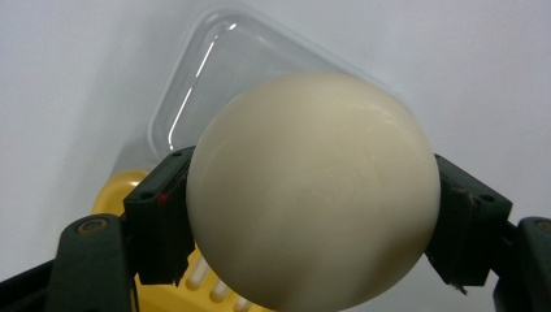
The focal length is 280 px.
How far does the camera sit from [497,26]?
151 millimetres

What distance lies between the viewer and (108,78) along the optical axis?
0.549 feet

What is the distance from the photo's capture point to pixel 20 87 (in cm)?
17.1

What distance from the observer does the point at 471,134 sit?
6.41 inches

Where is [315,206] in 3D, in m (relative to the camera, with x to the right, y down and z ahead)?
(0.010, 0.013, 0.070)

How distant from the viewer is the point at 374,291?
0.077 m

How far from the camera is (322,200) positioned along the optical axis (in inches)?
2.76

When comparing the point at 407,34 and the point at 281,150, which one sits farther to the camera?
the point at 407,34

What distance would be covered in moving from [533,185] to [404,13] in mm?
127

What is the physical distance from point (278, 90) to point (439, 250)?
6.3cm

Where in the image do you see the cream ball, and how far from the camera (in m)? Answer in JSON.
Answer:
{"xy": [309, 189], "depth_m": 0.070}

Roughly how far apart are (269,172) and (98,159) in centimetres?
15.5

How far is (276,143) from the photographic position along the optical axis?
0.225 feet

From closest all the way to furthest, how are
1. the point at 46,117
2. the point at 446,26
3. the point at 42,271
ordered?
the point at 42,271
the point at 446,26
the point at 46,117

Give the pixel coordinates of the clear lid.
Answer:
(215, 72)

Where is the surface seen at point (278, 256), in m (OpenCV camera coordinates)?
(0.001, 0.027, 0.074)

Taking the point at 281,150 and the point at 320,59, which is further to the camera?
the point at 320,59

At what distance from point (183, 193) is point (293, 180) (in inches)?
1.29

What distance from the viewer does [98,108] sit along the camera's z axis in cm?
17.1
